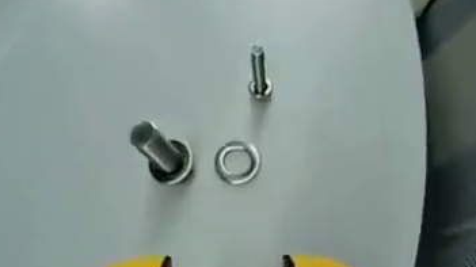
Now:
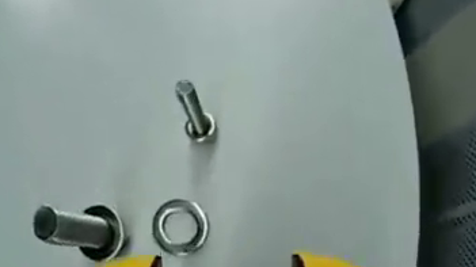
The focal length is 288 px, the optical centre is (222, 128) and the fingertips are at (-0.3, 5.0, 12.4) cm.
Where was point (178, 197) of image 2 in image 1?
[237, 139]
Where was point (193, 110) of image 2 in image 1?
[259, 70]
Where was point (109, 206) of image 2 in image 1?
[181, 141]
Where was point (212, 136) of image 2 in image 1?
[267, 96]
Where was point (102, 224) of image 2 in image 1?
[176, 152]
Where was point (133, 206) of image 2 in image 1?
[200, 144]
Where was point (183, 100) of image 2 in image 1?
[254, 60]
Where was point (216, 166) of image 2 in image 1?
[268, 122]
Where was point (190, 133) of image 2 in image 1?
[251, 90]
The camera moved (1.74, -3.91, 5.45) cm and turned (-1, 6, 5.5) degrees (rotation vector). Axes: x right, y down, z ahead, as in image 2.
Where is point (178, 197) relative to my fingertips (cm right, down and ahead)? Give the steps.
In image 1: (237, 139)
Lens distortion: small
Without the rotation = (237, 139) rotated by (1, -6, -5.5) degrees = (208, 134)
Shift in y = 134 − 197 = -63 px
Pixels from centre = 134 − 128 = 6 px
Depth = (focal length × move down − pixels from centre × move ahead) / shift = (288 × (-3.91) − 6 × 5.45) / (-63) = (-1126.08 − 32.7) / (-63) = -1158.78 / (-63) = 18.4 cm
Right of the camera = (x − centre x) × depth / focal length = (178 − 222) × 18.4 / 288 = -2.8 cm
Down from the camera = (y − centre y) × depth / focal length = (197 − 128) × 18.4 / 288 = 4.4 cm
Offset = (right, down, depth) − fingertips = (-2.8, 4.4, 18.4) − (-0.3, 5.0, 12.4) = (-2.5, -0.6, 6.0) cm
Between the fingers? no
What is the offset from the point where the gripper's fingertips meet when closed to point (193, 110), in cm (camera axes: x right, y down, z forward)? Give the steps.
In image 1: (259, 70)
Lens distortion: small
Without the rotation = (259, 70) rotated by (1, -6, -5.5) degrees = (223, 63)
Shift in y = 63 − 110 = -47 px
Pixels from centre = 63 − 128 = -65 px
Depth = (focal length × move down − pixels from centre × move ahead) / shift = (288 × (-3.91) − (-65) × 5.45) / (-47) = (-1126.08 − (-354.25)) / (-47) = -771.83 / (-47) = 16.4 cm
Right of the camera = (x − centre x) × depth / focal length = (193 − 222) × 16.4 / 288 = -1.7 cm
Down from the camera = (y − centre y) × depth / focal length = (110 − 128) × 16.4 / 288 = -1.0 cm
Offset = (right, down, depth) − fingertips = (-1.7, -1.0, 16.4) − (-0.3, 5.0, 12.4) = (-1.4, -6.0, 4.0) cm
Between the fingers? no
